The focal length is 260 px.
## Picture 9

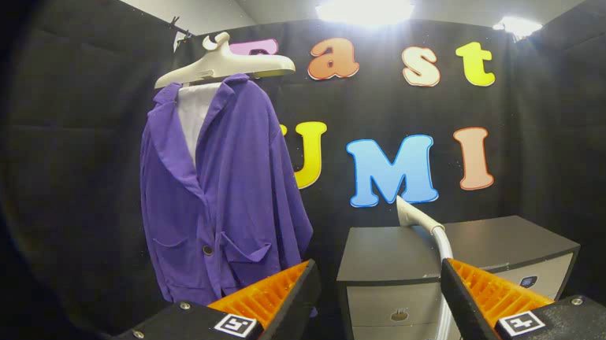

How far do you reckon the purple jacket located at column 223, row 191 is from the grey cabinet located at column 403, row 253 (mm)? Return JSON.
{"answer_mm": 395}

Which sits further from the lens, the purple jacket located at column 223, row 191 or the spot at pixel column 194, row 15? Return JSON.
{"answer": "spot at pixel column 194, row 15"}

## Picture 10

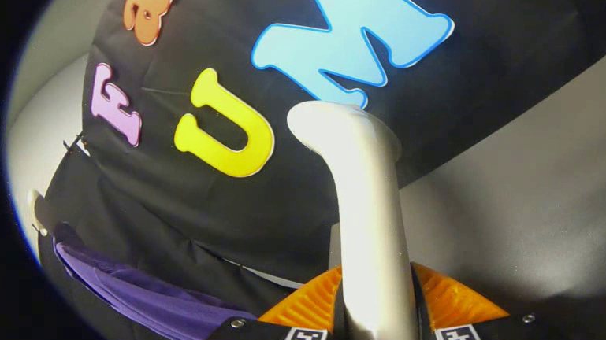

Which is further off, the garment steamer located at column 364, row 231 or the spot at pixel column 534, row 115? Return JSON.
{"answer": "spot at pixel column 534, row 115"}

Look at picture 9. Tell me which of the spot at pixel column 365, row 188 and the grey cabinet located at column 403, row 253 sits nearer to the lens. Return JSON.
{"answer": "grey cabinet located at column 403, row 253"}

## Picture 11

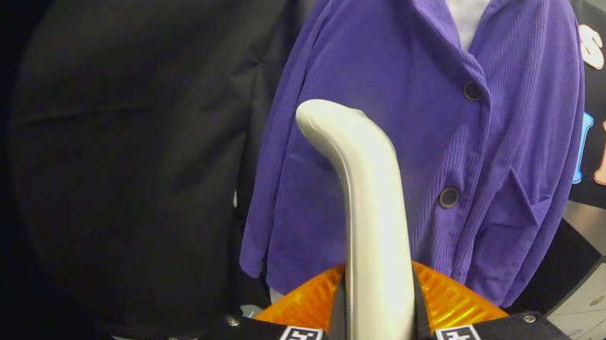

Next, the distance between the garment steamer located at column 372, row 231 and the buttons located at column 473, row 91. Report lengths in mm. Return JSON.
{"answer_mm": 193}

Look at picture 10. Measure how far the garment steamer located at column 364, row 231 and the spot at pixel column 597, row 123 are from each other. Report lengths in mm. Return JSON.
{"answer_mm": 206}

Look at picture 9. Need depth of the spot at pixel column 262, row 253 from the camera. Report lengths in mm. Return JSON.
{"answer_mm": 469}

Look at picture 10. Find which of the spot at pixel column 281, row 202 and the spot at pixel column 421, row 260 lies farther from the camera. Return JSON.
{"answer": "spot at pixel column 281, row 202"}

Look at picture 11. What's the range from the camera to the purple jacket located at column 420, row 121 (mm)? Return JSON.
{"answer_mm": 229}

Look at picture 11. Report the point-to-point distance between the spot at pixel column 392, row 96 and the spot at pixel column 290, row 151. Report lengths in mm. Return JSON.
{"answer_mm": 130}

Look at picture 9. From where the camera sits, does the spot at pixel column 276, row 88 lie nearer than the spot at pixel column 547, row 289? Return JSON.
{"answer": false}

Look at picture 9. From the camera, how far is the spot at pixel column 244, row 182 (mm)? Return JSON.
{"answer_mm": 499}

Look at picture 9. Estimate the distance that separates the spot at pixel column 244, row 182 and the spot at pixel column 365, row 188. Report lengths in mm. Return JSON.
{"answer_mm": 605}

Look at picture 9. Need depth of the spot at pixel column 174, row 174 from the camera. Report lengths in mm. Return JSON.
{"answer_mm": 482}

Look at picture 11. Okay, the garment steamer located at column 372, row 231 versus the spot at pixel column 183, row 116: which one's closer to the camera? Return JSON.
{"answer": "garment steamer located at column 372, row 231"}

